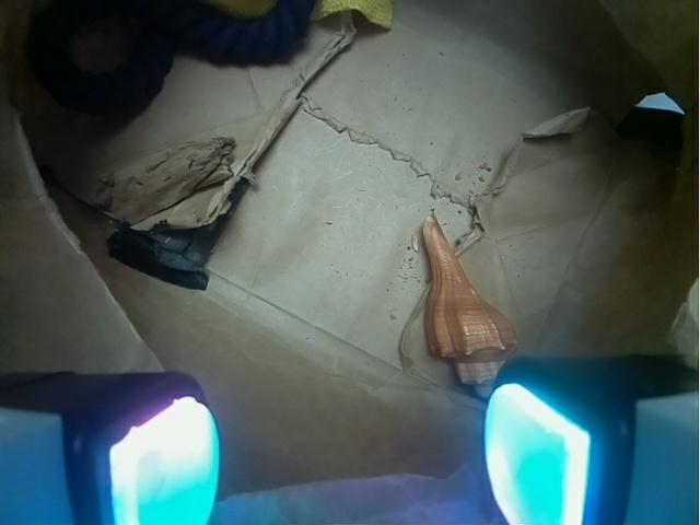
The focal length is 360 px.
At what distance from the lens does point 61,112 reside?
16.0cm

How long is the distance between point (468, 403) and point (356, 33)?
6.91 inches

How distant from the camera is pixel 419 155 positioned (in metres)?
0.165

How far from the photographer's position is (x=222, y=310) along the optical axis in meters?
0.161

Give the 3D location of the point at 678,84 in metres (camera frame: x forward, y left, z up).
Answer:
(0.106, -0.118, 0.062)

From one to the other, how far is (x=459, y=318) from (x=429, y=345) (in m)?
0.027

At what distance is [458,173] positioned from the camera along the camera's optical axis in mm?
165

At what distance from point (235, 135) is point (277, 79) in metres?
0.033

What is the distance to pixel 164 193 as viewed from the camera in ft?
0.473

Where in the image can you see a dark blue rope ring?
(98, 55)

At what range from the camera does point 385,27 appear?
0.537 feet

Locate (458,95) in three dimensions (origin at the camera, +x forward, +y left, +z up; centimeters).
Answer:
(16.4, -5.9, 8.0)

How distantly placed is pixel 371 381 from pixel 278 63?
0.494 ft

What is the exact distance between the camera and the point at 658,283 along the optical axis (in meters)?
0.137

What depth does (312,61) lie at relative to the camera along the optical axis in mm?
162
